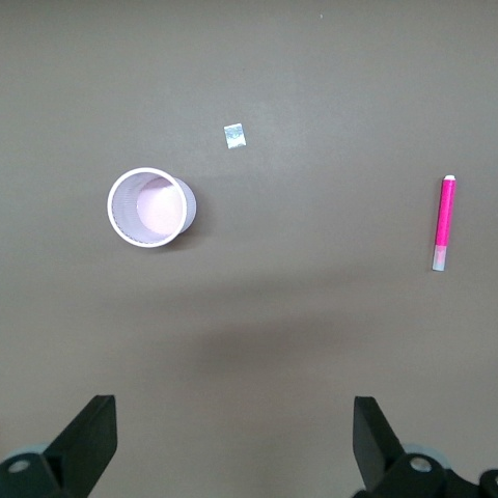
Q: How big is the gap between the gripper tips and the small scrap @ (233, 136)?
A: 17.0 inches
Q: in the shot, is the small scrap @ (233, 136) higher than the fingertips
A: yes
